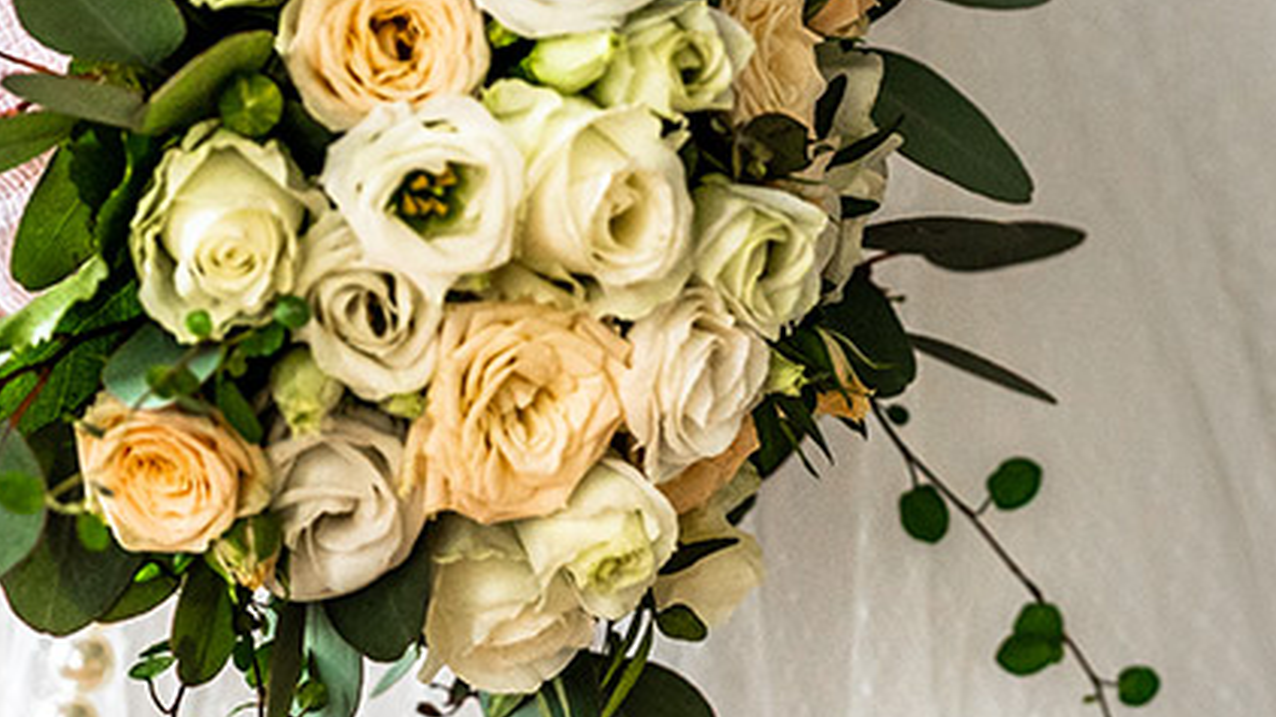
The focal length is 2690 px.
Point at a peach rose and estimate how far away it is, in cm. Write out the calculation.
Pixel: (515, 409)
Opposite edges: (436, 509), (588, 319)
Span in the image = √((588 - 436)² + (509 - 319)²) = 243 px
Actual span ≈ 4.5 cm
Distance from the camera = focal length × actual span / span in the image = 2690 × 4.5 / 243 = 49.8 cm
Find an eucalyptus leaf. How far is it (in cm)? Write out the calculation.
Pixel: (972, 240)
Opposite edges: (863, 240), (1080, 243)
Span in the image = √((1080 - 863)² + (243 - 240)²) = 217 px
Actual span ≈ 5.0 cm
Distance from the camera = focal length × actual span / span in the image = 2690 × 5.0 / 217 = 62.0 cm
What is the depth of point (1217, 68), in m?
0.74
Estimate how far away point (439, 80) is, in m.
0.50
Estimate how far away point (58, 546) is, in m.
0.54
